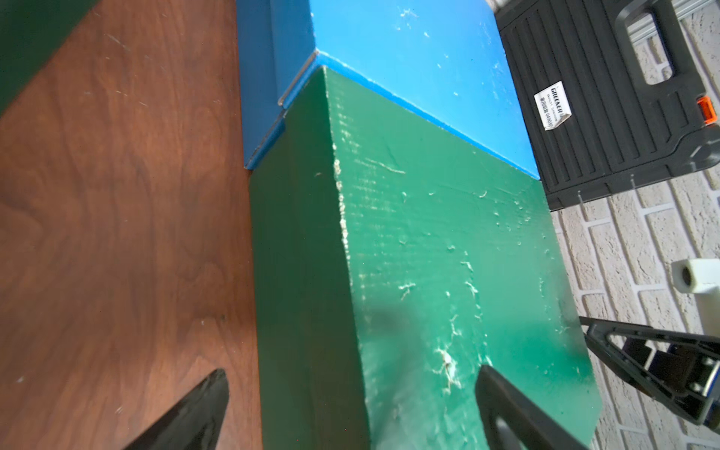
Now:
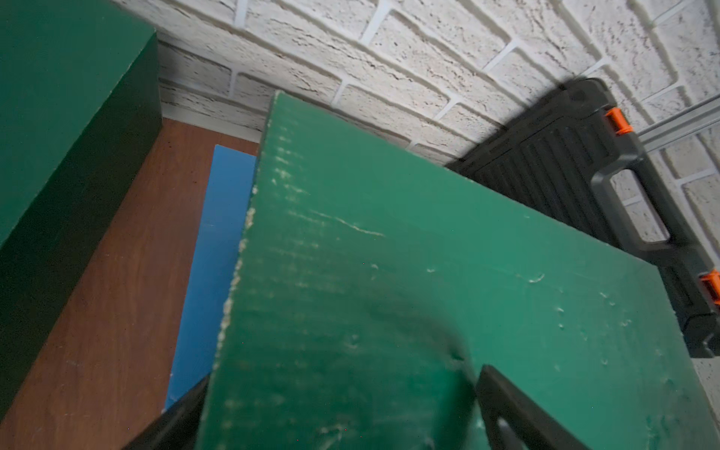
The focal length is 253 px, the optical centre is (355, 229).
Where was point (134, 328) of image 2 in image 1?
[183, 39]
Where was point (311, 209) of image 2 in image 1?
moved
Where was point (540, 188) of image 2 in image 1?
[563, 36]
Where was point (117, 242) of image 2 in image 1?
out of view
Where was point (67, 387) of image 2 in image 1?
[114, 64]
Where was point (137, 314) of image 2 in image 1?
[184, 26]
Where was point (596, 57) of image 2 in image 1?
out of view
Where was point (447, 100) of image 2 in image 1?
out of view
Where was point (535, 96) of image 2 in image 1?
out of view
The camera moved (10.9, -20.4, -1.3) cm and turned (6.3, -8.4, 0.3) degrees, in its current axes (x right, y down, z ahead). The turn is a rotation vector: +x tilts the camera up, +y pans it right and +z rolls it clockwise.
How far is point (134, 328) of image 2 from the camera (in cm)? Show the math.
In image 1: (183, 39)
Lens distortion: small, but non-square pixels can throw off triangulation
Depth ≈ 24.2 cm
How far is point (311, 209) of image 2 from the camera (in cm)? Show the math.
In image 1: it moved, so can't triangulate
Depth ≈ 8.1 cm
